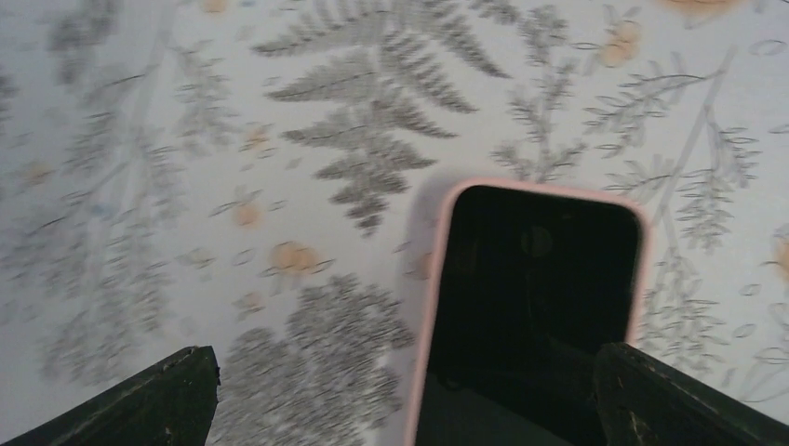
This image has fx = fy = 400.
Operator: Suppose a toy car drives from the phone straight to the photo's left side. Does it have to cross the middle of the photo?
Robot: yes
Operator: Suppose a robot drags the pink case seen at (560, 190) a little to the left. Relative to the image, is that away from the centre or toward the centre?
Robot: toward the centre
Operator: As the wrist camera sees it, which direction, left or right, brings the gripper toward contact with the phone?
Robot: right
